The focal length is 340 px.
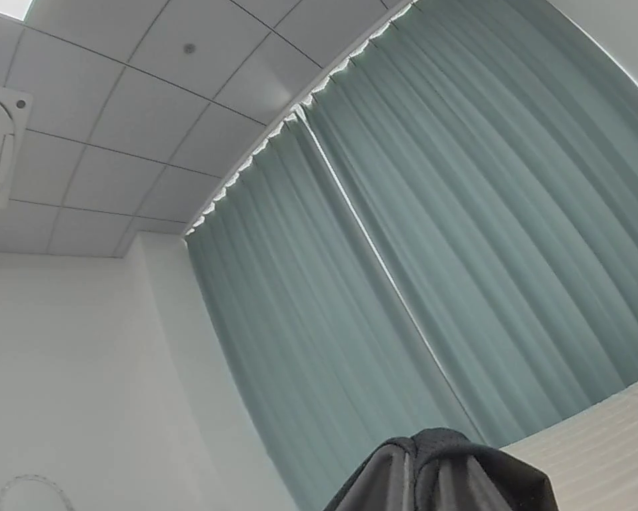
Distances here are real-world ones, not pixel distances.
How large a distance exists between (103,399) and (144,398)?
1.048ft

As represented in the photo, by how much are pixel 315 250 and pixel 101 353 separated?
1875 mm

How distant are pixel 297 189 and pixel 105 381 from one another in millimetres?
2026

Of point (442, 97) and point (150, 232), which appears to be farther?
point (150, 232)

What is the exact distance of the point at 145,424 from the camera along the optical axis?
2411 mm

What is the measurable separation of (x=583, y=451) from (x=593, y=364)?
0.709m

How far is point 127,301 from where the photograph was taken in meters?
2.939

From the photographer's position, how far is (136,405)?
2459 mm

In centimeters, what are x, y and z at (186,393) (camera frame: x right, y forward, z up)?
(-100.9, 245.4, -98.4)

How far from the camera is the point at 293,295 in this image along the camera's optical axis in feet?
7.909

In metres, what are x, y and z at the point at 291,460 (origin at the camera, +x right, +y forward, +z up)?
(-0.265, 2.391, -1.513)

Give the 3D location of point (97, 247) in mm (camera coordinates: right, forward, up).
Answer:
(-1952, 2887, 80)

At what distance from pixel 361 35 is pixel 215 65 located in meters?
0.989

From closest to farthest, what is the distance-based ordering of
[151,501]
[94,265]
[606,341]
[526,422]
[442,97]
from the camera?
[606,341]
[526,422]
[442,97]
[151,501]
[94,265]

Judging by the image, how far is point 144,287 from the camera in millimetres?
2842

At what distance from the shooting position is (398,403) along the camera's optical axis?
189.3 cm

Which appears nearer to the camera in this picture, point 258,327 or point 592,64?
point 592,64

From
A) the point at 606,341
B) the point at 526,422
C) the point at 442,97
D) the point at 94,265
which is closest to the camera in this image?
the point at 606,341

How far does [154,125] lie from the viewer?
7.150ft

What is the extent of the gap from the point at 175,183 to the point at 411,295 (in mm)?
2022

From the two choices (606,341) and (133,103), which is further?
(133,103)

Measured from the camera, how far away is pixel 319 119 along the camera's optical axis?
2375mm

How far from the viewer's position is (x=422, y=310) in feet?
6.004
